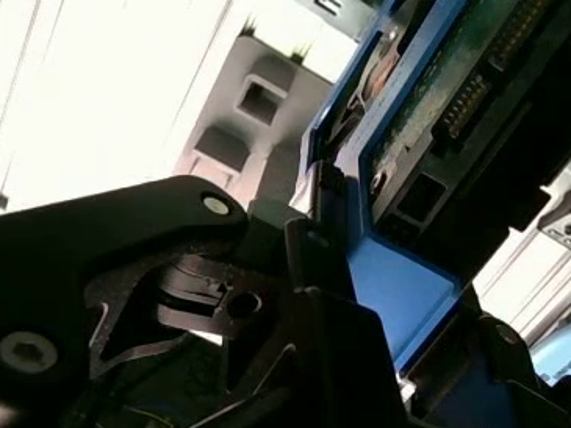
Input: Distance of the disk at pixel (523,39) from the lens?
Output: 11.8 cm
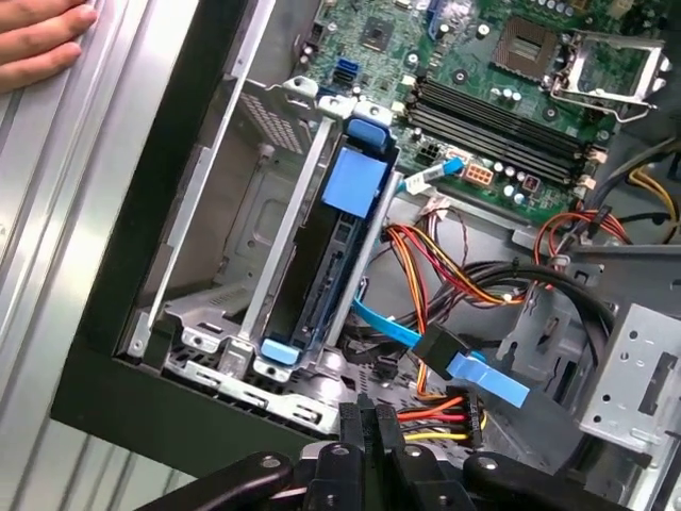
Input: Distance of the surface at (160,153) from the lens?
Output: 17.2 cm
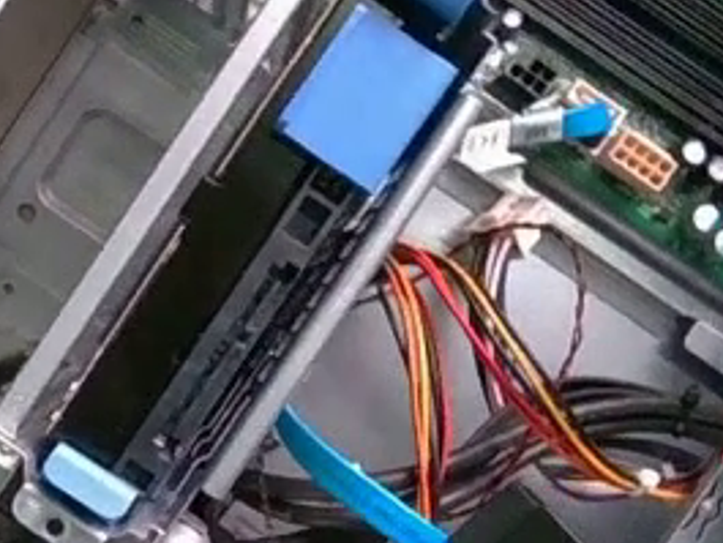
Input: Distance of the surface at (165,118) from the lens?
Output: 34.0 cm
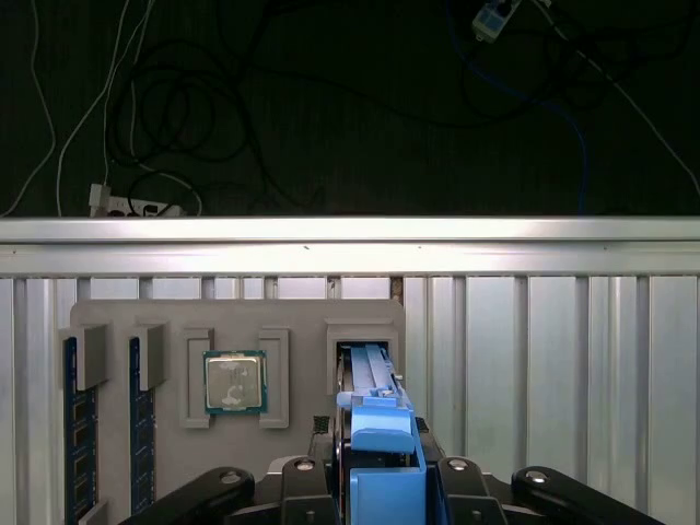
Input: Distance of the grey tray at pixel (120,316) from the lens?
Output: 26.6 cm
